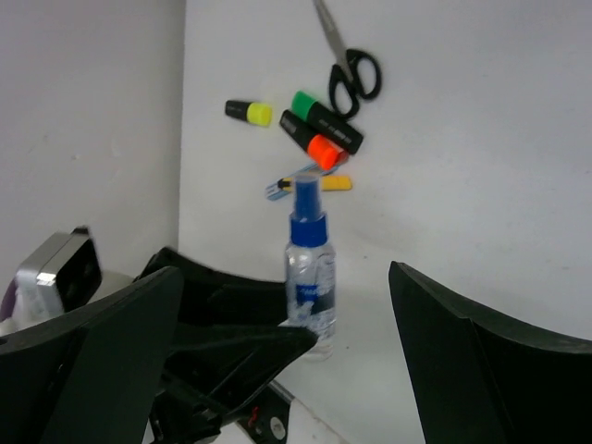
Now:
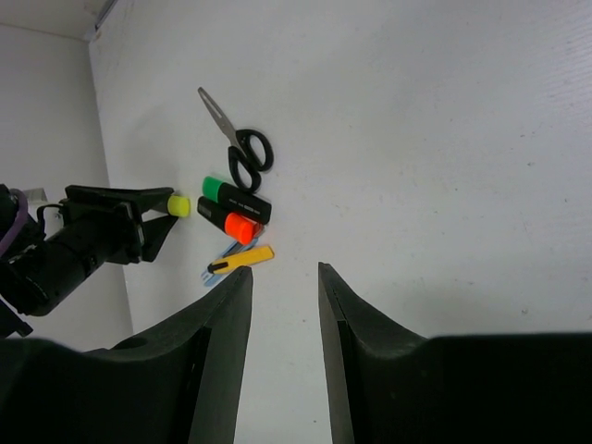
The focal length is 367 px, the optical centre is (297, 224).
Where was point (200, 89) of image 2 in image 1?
out of view
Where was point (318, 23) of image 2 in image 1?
out of view
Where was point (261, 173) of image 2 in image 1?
[361, 101]
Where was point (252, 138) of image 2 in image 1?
[363, 61]
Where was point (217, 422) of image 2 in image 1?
on the gripper
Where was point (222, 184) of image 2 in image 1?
[315, 103]
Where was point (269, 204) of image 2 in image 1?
[362, 136]
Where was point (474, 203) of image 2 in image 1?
out of view
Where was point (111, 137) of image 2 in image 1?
[198, 24]
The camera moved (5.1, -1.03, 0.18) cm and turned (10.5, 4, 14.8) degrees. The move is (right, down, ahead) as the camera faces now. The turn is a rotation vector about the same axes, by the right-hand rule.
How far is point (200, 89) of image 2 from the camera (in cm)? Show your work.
Match in image 1: out of view, so can't triangulate
Estimated depth ≈ 43.1 cm
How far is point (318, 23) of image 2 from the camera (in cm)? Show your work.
Match in image 1: out of view, so can't triangulate
Estimated depth ≈ 30.5 cm
